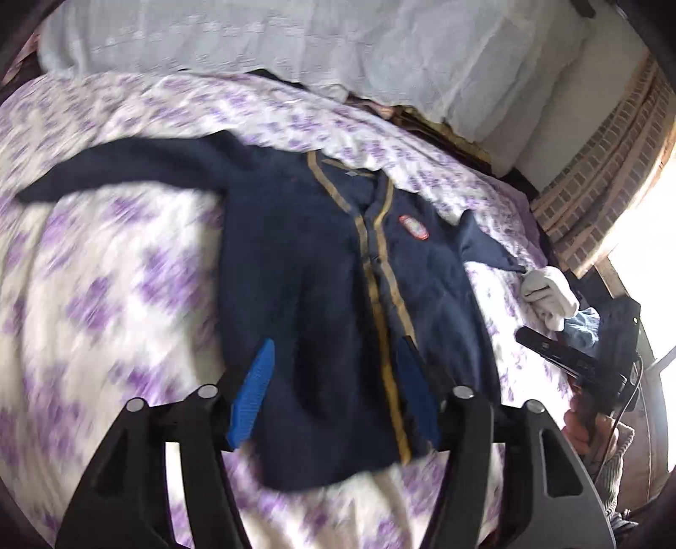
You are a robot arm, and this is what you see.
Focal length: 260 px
How much farther away does pixel (431, 307) sit than pixel (402, 426)?
A: 166 millimetres
B: 293 millimetres
C: 94 millimetres
C
Along the viewing direction, how far away is pixel (525, 370)?
A: 313 millimetres
B: 501 millimetres
A
When you look at this photo, can you tell me which of the two, pixel (142, 327) or pixel (152, 223), is positioned farther away from the camera that took it?
A: pixel (152, 223)
B: pixel (142, 327)
A
